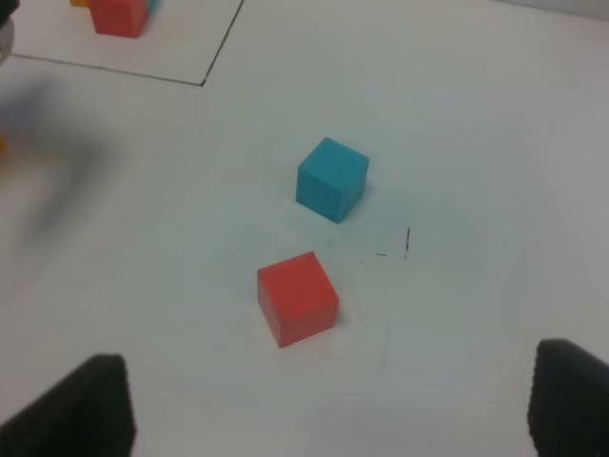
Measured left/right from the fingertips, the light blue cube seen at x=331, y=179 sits 2.4 centimeters to the right.
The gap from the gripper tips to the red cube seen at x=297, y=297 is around 23.3 centimeters.
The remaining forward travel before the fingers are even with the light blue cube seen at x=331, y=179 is 29.4 centimeters.
